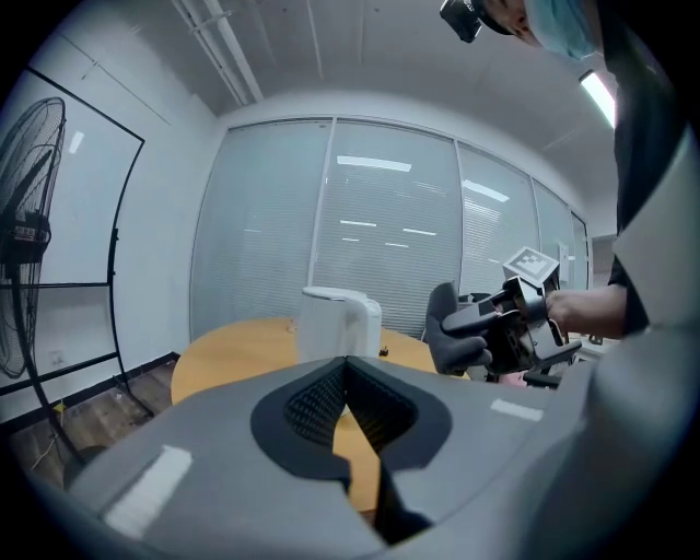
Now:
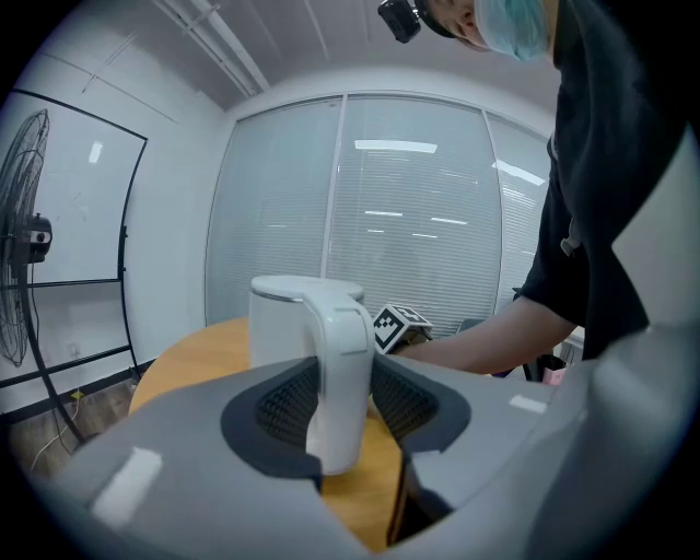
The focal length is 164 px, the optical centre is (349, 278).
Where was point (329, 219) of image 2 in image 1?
[315, 230]
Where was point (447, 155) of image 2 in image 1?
[419, 176]
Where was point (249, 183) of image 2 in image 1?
[237, 191]
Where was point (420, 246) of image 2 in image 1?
[393, 254]
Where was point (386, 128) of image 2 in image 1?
[367, 148]
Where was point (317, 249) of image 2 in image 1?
[304, 257]
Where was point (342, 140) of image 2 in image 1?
[330, 159]
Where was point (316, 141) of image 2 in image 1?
[303, 156]
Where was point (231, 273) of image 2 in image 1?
[218, 279]
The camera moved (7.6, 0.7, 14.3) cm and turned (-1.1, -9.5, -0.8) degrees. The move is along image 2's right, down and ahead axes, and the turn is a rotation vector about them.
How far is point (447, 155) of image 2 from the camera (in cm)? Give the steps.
Match in image 1: (419, 176)
Lens distortion: too large to triangulate
Depth by eye ≈ 85.7 cm
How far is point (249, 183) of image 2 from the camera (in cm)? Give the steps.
Match in image 1: (237, 191)
Lens distortion: too large to triangulate
Depth by eye ≈ 107.6 cm
